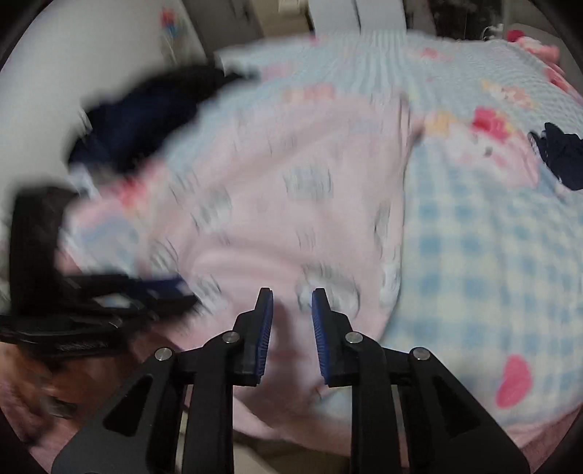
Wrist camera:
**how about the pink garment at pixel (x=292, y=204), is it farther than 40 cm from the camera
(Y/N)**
N

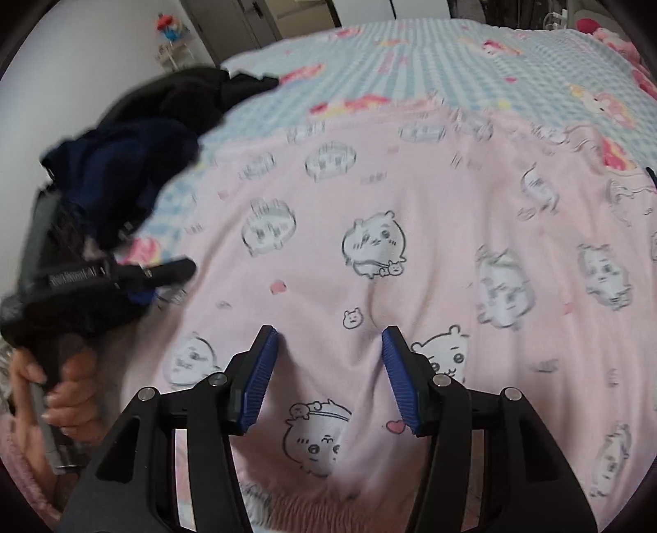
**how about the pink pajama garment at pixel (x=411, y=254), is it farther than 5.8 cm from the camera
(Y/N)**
Y

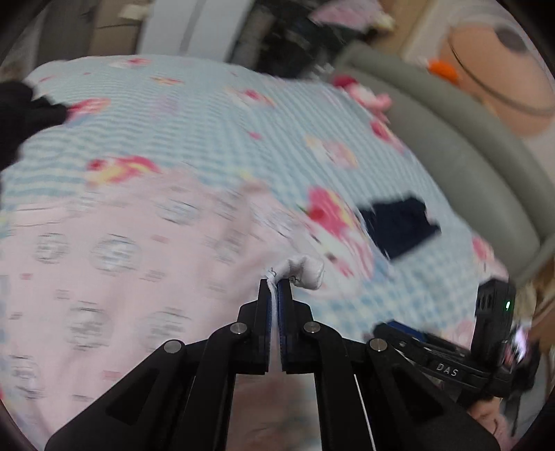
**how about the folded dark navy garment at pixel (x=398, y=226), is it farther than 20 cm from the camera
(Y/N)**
Y

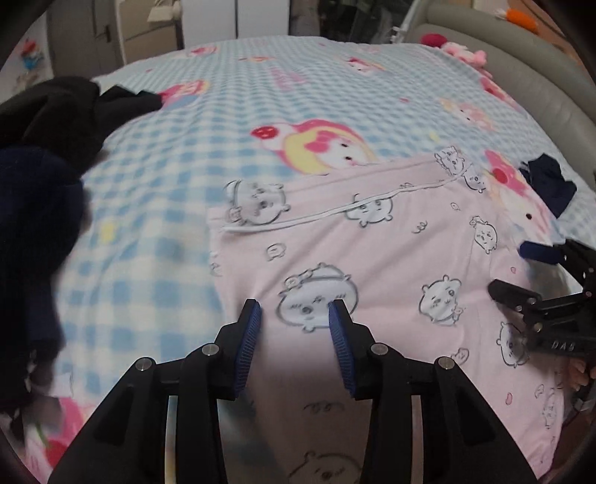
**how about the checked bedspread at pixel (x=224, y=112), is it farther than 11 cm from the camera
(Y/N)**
Y

